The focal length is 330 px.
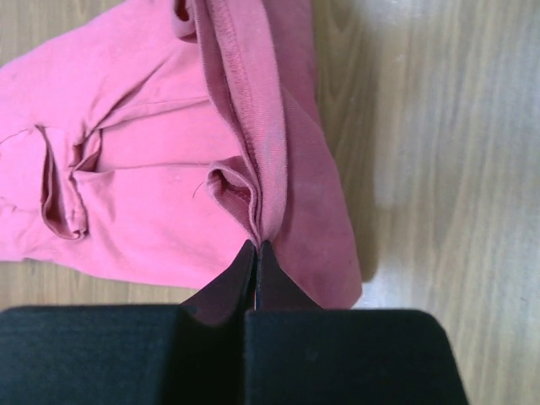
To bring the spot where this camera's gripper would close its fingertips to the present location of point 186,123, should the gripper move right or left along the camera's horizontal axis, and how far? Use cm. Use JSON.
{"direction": "left", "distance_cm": 6.7}

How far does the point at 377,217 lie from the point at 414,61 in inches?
3.91

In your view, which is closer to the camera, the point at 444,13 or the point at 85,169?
the point at 444,13

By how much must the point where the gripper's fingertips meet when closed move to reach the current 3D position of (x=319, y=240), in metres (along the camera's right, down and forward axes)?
(0.031, -0.001, 0.024)

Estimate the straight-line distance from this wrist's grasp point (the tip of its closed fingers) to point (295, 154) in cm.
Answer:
4.6

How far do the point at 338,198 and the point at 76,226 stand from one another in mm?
278

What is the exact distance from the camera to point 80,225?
32.9cm

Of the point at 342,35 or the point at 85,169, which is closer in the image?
the point at 342,35

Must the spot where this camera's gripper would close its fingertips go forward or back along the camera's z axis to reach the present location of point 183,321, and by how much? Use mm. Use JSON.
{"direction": "back", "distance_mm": 110}

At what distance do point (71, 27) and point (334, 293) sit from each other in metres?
0.386

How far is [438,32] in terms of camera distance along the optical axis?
194 millimetres

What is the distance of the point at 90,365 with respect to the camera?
0.099ft

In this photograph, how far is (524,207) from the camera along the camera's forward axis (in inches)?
7.13

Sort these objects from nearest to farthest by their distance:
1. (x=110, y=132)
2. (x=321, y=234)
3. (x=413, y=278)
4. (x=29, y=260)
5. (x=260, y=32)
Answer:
1. (x=260, y=32)
2. (x=321, y=234)
3. (x=413, y=278)
4. (x=110, y=132)
5. (x=29, y=260)

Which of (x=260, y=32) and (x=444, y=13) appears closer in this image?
(x=260, y=32)

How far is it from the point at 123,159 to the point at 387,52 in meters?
0.252

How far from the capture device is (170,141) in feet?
0.957

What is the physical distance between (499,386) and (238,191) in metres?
0.192

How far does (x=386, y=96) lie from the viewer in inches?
8.27

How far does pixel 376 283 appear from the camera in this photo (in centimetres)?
22.1

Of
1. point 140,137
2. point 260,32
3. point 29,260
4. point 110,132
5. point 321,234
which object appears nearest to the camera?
point 260,32

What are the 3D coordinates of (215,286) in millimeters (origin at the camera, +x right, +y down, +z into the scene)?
(-16, 22, 93)

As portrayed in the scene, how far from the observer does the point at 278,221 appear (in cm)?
14.1

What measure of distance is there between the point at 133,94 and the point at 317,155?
0.719 feet

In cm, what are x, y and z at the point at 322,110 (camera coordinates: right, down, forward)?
(3.5, -6.7, 23.0)

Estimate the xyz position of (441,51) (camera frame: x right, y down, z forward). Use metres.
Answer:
(0.100, -0.092, 0.194)

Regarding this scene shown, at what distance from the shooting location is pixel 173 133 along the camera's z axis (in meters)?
0.289
